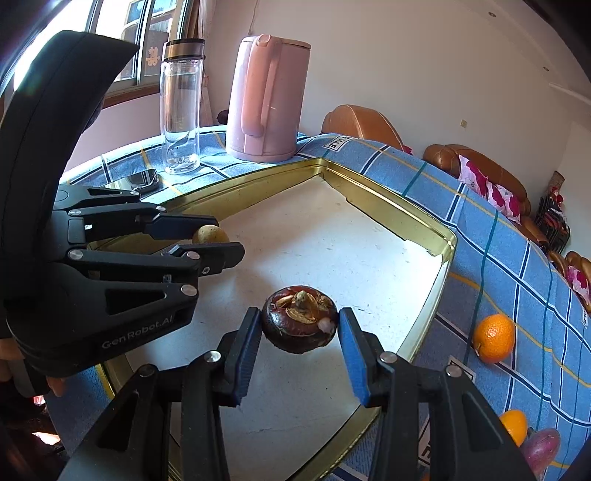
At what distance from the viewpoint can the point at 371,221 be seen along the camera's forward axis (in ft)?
0.856

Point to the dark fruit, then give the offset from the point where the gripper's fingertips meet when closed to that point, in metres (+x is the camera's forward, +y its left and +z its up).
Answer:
(300, 324), offset (-0.025, 0.000, 0.004)

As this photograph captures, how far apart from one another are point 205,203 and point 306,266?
106mm

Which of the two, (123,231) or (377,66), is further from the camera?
(377,66)

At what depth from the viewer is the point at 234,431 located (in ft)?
0.299

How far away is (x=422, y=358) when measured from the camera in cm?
14.6

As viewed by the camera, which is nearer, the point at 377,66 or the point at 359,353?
the point at 359,353

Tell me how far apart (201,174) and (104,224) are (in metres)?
0.228

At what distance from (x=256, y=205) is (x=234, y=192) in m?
0.036

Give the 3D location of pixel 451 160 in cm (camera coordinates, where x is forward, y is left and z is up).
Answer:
(182.6, -160.0, 98.9)

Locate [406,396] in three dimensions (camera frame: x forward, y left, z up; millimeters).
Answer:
(54, -33, -44)

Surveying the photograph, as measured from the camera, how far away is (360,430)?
73 mm

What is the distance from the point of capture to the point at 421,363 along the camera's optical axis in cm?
14.3

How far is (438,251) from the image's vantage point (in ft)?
0.715

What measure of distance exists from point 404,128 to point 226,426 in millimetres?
2708

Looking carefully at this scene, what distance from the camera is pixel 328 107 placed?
197.2 centimetres

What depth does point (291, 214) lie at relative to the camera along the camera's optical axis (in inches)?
9.52

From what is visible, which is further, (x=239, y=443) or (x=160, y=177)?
(x=160, y=177)
